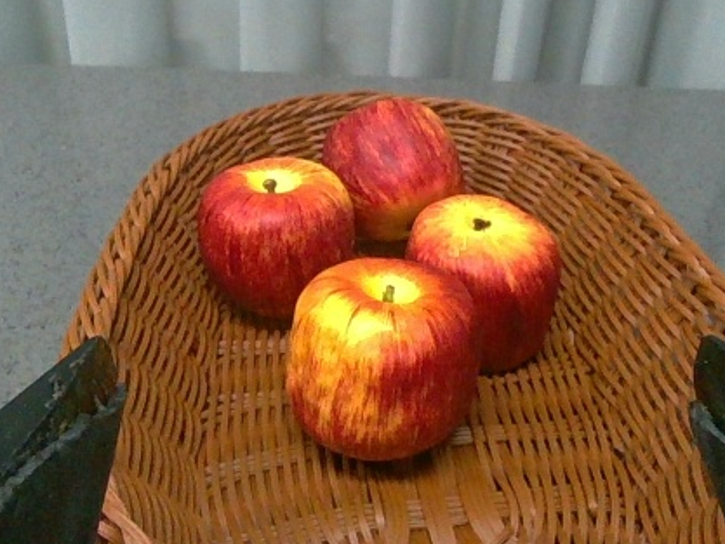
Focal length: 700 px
(1) How much further along its pointing direction must the tool tip go to reach the level of the apples in metres? Return JSON.
Solution: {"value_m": 0.093}
(2) Is the pointing axis of your fingers within 0.049m of the apples? Return JSON.
Solution: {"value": false}
